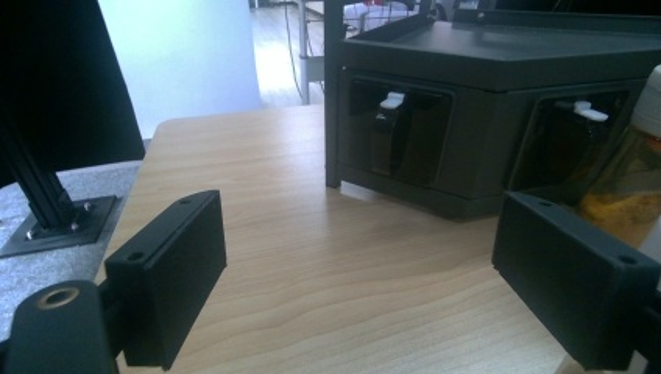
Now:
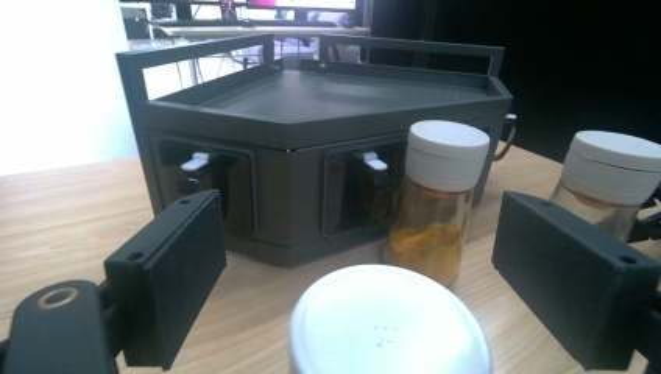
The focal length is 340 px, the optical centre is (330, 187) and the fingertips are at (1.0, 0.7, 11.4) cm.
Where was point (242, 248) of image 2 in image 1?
[413, 196]
